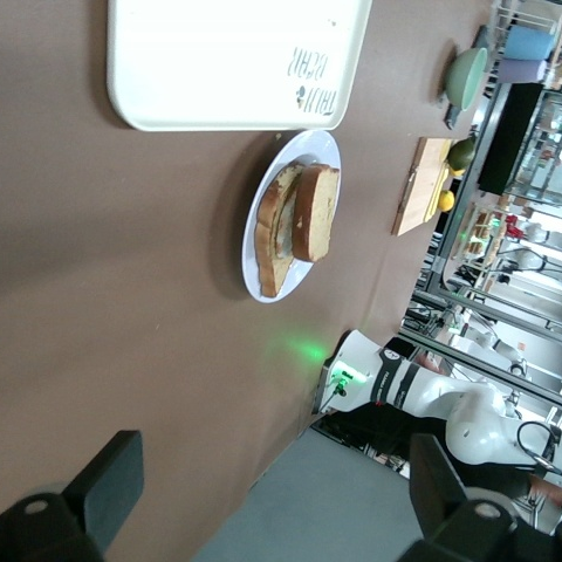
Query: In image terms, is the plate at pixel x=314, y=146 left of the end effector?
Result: no
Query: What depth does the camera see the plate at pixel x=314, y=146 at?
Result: approximately 0.537 m
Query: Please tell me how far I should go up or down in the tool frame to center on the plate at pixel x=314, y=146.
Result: up 0.194 m
